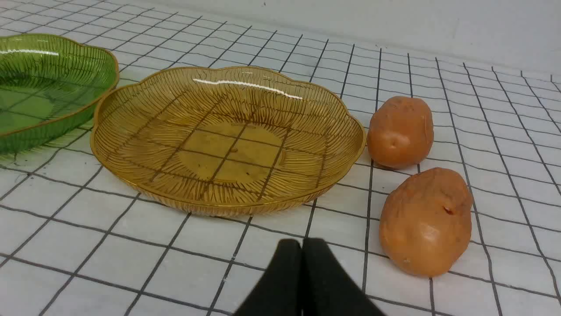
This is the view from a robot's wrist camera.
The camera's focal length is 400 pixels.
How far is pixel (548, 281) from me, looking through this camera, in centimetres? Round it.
Approximately 31 centimetres.
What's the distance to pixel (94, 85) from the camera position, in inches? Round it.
That's 18 inches.
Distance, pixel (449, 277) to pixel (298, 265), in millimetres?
About 243 millimetres apart.
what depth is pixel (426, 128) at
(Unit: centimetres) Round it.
I'd say 39 centimetres.
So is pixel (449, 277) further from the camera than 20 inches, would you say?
no
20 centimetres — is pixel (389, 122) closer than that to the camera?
no
